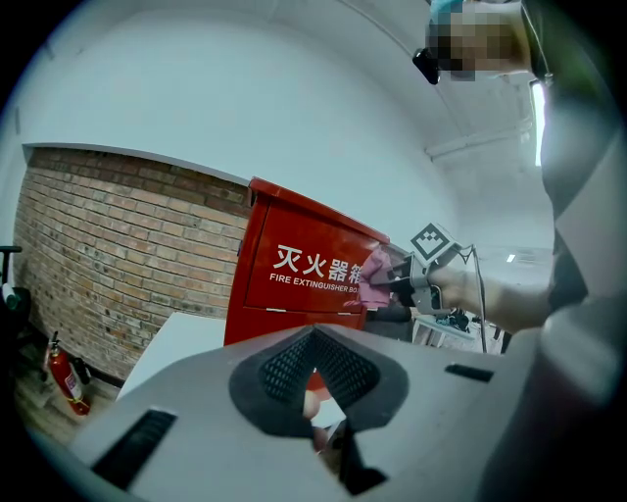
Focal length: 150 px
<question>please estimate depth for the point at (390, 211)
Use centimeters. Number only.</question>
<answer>104.8</answer>
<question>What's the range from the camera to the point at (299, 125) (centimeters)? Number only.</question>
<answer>66.9</answer>
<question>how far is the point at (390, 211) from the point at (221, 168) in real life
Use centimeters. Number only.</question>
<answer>111.2</answer>
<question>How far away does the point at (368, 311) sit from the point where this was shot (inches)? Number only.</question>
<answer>40.4</answer>
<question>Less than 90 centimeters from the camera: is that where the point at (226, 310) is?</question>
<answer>Yep</answer>
